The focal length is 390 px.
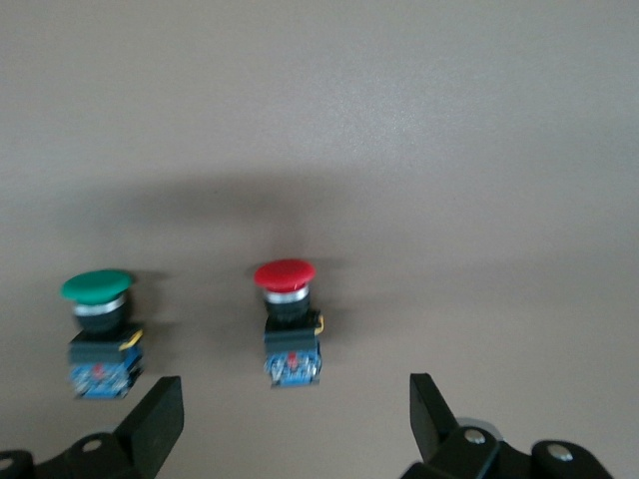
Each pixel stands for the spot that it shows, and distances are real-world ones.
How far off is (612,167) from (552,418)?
7.70 inches

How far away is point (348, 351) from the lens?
282 mm

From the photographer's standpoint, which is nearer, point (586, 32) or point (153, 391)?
point (153, 391)

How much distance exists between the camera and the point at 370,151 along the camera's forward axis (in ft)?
0.818

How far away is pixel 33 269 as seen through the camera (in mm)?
257

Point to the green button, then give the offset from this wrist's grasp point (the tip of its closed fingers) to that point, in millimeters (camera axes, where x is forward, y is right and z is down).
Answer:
(99, 334), offset (85, -134, 1)

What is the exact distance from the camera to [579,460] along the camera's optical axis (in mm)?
92

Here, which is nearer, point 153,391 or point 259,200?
point 153,391

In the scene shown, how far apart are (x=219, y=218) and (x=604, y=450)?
0.354 m

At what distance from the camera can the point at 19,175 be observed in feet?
0.798

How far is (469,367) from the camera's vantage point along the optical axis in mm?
289

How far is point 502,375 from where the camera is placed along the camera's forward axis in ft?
0.957

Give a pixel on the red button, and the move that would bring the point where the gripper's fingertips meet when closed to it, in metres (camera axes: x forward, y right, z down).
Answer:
[288, 334], offset (0.082, -0.011, 0.000)

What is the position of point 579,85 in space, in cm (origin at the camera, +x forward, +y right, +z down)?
(24.5, 16.5, -10.0)

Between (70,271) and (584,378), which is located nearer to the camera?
(70,271)

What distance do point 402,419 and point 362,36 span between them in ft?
0.893

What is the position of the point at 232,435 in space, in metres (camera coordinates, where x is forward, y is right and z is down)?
(0.293, -0.069, 0.149)

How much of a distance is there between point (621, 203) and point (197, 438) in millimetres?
351

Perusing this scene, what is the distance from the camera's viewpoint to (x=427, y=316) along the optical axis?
27.8 cm
